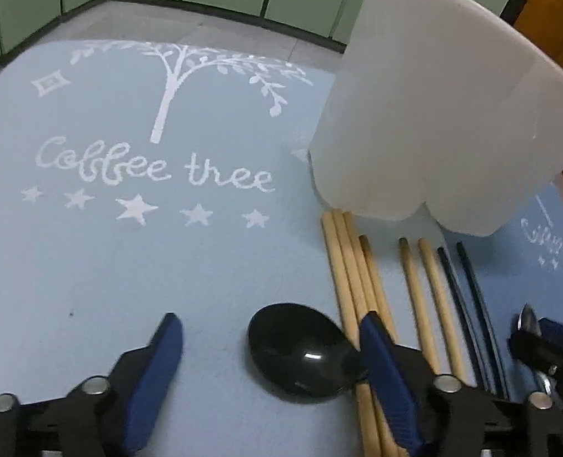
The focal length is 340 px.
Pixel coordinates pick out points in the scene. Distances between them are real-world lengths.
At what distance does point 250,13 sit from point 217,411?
183.3cm

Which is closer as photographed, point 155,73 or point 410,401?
point 410,401

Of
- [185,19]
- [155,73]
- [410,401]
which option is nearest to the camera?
[410,401]

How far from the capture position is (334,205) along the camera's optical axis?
0.18 m

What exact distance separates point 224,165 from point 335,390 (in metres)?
0.12

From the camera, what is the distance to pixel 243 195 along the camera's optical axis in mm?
167

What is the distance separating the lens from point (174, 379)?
10.9cm

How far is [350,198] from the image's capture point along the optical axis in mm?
176

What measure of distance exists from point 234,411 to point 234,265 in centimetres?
6.1

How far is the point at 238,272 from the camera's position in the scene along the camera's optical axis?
0.466ft

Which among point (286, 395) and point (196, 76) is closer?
point (286, 395)

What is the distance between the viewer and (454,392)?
0.231 ft

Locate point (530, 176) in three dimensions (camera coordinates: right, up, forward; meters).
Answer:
(0.146, 0.030, 0.158)

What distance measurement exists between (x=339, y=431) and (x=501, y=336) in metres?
0.12

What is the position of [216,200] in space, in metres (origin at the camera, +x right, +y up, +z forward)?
(-0.031, 0.014, 0.161)

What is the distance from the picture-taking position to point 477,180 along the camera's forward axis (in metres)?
0.17

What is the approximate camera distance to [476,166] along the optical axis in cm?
15.9

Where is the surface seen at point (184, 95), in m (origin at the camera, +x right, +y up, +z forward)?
(-0.061, 0.085, 0.200)

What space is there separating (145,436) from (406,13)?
16.3cm

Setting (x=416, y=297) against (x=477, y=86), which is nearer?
(x=477, y=86)

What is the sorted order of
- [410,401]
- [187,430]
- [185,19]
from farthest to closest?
1. [185,19]
2. [187,430]
3. [410,401]

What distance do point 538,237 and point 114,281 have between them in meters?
0.31

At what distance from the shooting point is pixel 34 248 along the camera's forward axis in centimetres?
11.9
